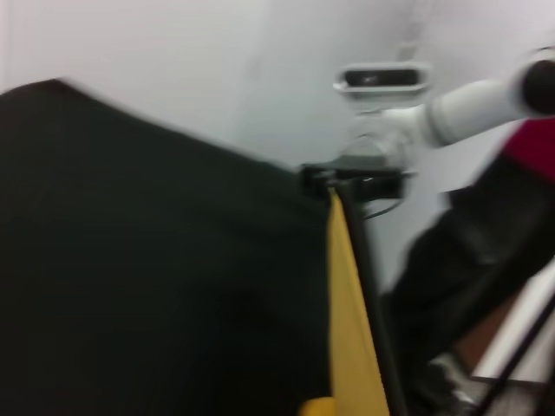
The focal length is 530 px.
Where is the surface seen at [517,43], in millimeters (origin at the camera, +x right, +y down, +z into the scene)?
(401, -273, 871)

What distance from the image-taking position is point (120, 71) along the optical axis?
2.761 ft

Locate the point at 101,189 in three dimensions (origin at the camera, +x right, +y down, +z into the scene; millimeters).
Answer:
(-221, -27, 691)

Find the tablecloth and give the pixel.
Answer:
(157, 277)

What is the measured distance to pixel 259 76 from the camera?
0.894m

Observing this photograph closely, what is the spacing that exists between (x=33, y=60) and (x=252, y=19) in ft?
1.119

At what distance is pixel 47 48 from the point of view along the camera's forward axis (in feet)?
2.637

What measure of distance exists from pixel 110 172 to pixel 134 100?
193 mm

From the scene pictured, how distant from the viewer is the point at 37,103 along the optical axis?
2.578 feet

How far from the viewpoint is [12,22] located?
30.62 inches

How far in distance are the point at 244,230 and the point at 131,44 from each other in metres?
0.348

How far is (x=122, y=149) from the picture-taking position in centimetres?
76.6

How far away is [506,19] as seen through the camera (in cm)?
86.1

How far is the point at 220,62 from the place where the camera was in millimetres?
868

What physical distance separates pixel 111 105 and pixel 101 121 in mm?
46
